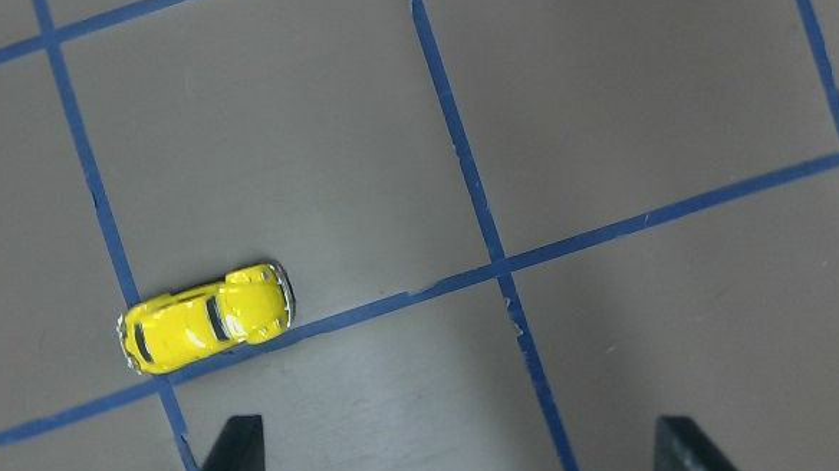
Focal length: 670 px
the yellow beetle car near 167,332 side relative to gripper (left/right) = left
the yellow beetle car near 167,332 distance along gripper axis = 24.6 centimeters
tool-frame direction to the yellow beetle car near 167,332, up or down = down
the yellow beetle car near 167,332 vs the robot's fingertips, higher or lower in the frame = higher
